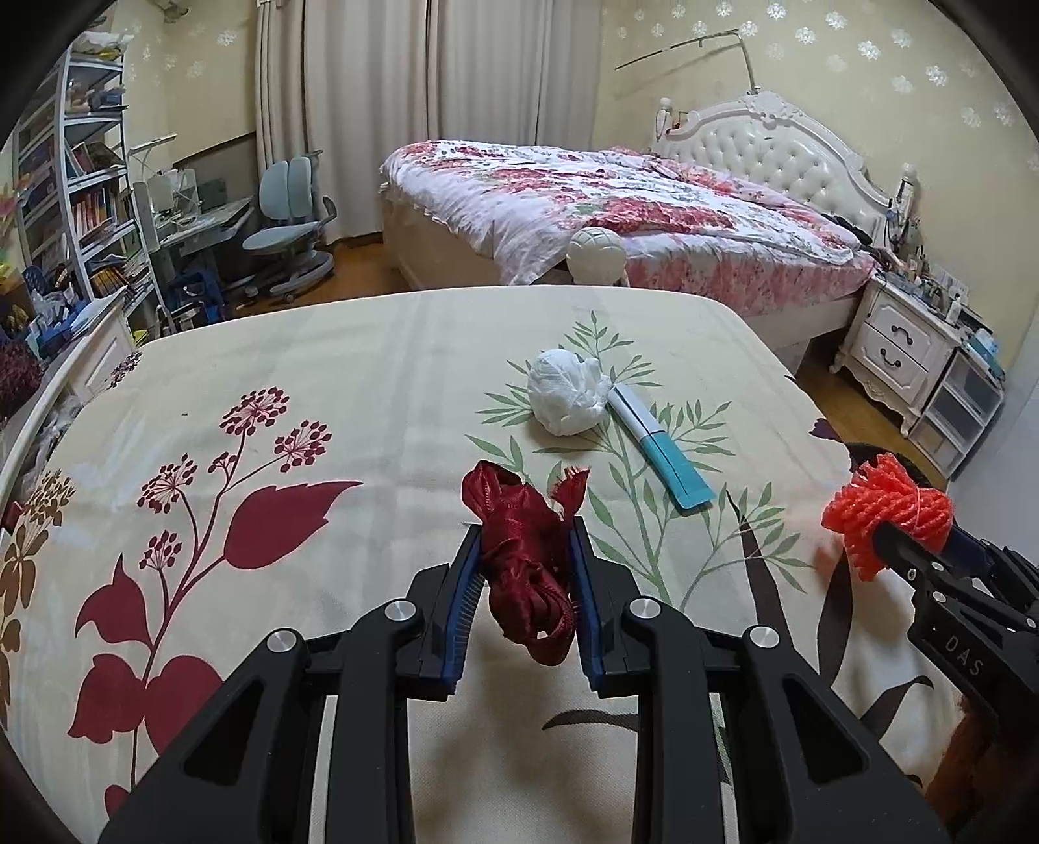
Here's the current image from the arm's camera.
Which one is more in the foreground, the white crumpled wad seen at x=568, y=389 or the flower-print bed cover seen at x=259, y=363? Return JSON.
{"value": "white crumpled wad"}

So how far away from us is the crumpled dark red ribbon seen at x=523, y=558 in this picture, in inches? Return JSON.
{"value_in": 4.1}

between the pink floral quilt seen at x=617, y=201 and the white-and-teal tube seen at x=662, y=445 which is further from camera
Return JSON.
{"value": "pink floral quilt"}

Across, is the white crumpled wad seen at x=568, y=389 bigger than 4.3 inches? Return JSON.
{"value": false}

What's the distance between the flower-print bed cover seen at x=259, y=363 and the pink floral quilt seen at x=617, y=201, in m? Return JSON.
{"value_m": 0.704}

